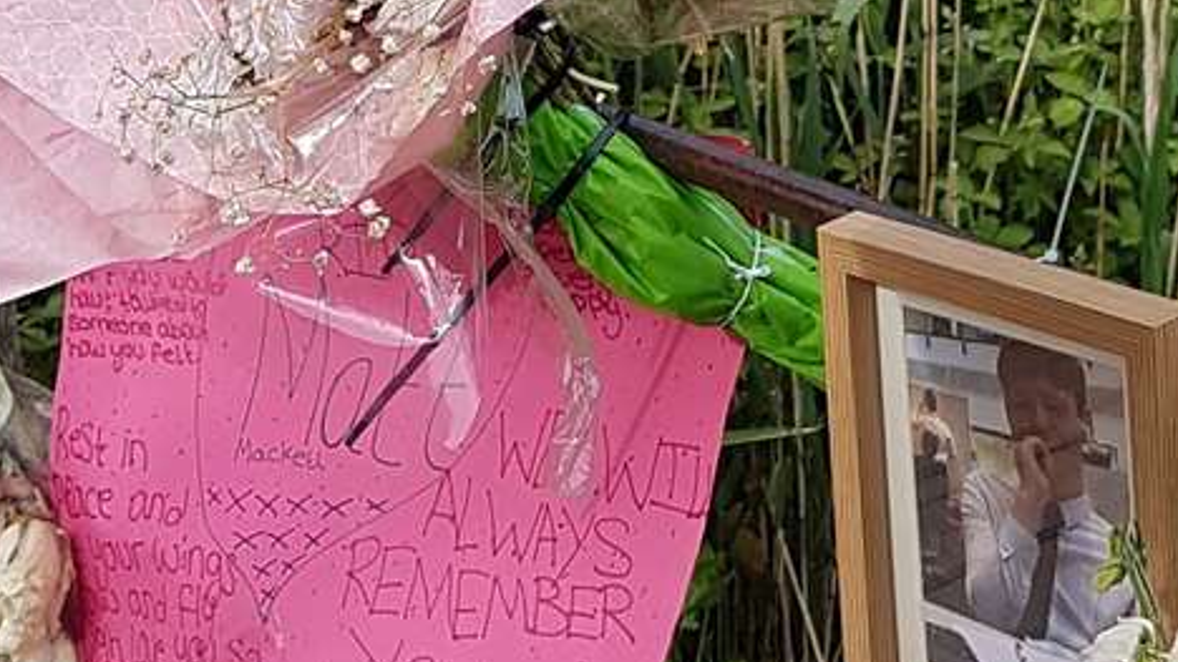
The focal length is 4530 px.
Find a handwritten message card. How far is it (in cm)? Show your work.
Location: (388, 504)
Opposite edges: (64, 386), (680, 610)
Span in pixels = sqrt((680 - 64)^2 + (610 - 386)^2) = 655 px
Physical span ≈ 29.1 cm
Distance = focal length * physical span / span in pixels = 4530 * 29.1 / 655 = 201.3 cm
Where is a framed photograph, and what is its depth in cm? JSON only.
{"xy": [1000, 482], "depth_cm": 187.5}
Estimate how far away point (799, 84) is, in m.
2.892
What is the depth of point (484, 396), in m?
1.980
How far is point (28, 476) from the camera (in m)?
2.141
